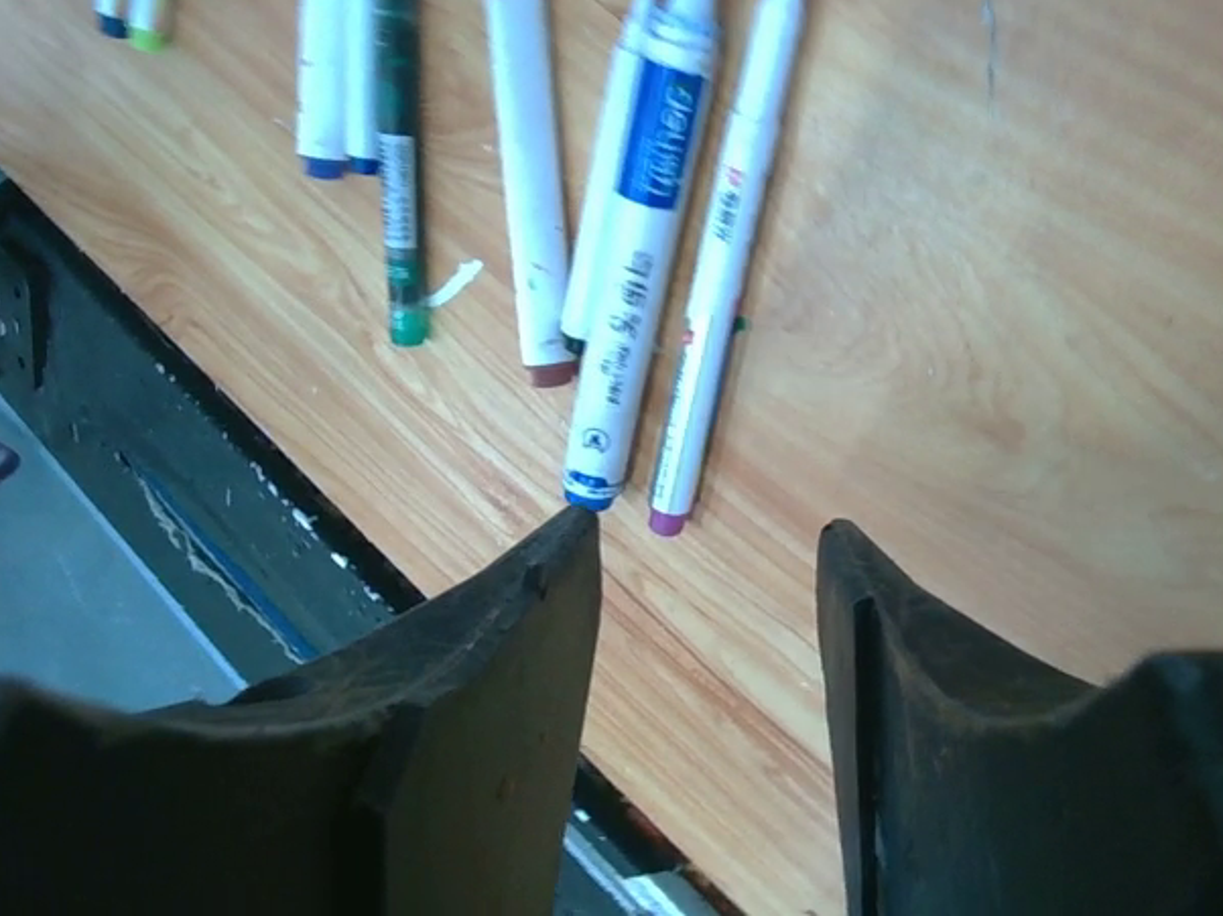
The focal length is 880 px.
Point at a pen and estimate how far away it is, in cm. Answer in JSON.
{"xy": [675, 78], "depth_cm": 17.2}
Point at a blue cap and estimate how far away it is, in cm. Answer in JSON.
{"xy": [328, 169], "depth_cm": 24.3}
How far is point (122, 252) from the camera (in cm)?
34.2
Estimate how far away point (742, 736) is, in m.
0.23
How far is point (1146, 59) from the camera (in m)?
0.14
